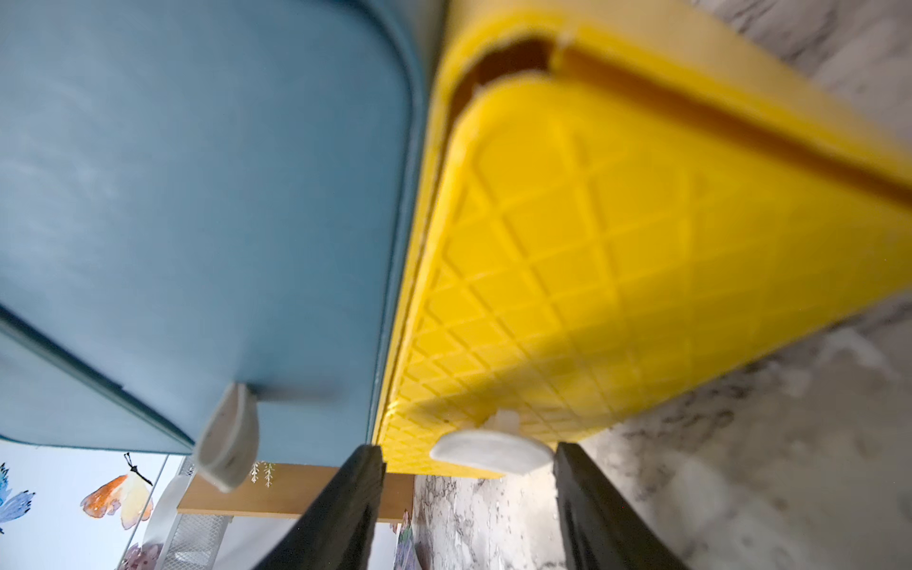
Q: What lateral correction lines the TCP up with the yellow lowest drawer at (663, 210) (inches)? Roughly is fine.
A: Right 1 in.
